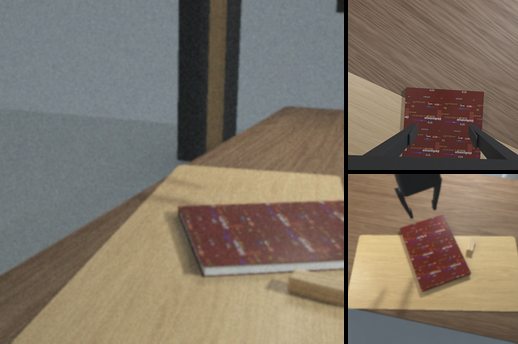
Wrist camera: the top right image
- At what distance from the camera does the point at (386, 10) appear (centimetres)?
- around 25.6 cm
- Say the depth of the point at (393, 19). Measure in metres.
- around 0.255 m
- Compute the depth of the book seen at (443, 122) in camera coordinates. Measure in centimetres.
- around 23.8 cm
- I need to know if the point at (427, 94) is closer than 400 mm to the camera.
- yes
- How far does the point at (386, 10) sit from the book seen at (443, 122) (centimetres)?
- around 24.6 cm
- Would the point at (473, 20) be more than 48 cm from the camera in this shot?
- no
